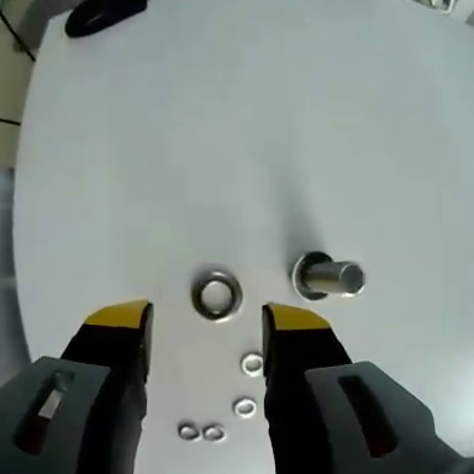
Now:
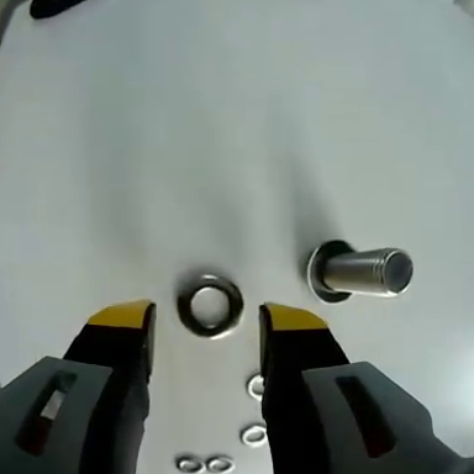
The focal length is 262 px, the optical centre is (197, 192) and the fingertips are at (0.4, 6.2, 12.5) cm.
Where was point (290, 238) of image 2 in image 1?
[282, 248]
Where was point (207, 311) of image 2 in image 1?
[214, 300]
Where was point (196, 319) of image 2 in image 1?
[205, 306]
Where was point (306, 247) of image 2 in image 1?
[294, 255]
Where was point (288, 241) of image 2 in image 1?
[280, 249]
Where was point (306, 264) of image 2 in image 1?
[292, 269]
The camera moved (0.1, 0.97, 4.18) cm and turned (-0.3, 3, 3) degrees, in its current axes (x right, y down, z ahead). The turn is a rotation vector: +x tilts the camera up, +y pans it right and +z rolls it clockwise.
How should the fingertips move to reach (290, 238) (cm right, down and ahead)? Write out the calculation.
Same point in image 1: (282, 248)
Lens distortion: small
Corrected for the turn = (282, 248) rotated by (0.3, -3, -3) degrees = (270, 242)
Shift in x = 270 - 290 = -20 px
Pixels from centre = 270 - 197 = 73 px
Depth = (focal length * move right - pixels from centre * move ahead) / shift = (262 * 0.1 - 73 * 4.18) / (-20) = (26.2 - 305.14) / (-20) = -278.94 / (-20) = 13.9 cm
Right of the camera ≈ 5.2 cm
Down from the camera ≈ 2.6 cm
Offset = (right, down, depth) - fingertips = (5.2, 2.6, 13.9) - (0.4, 6.2, 12.5) = (4.8, -3.6, 1.4) cm
Between the fingers? no
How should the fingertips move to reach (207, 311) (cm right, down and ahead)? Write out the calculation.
Same point in image 1: (214, 300)
Lens distortion: small
Corrected for the turn = (214, 300) rotated by (0.3, -3, -3) degrees = (206, 297)
Shift in y = 297 - 311 = -14 px
Pixels from centre = 297 - 192 = 105 px
Depth = (focal length * move down - pixels from centre * move ahead) / shift = (262 * 0.97 - 105 * 4.18) / (-14) = (254.14 - 438.9) / (-14) = -184.76 / (-14) = 13.2 cm
Right of the camera ≈ 0.6 cm
Down from the camera ≈ 6.4 cm
Offset = (right, down, depth) - fingertips = (0.6, 6.4, 13.2) - (0.4, 6.2, 12.5) = (0.2, 0.2, 0.7) cm
Between the fingers? maybe
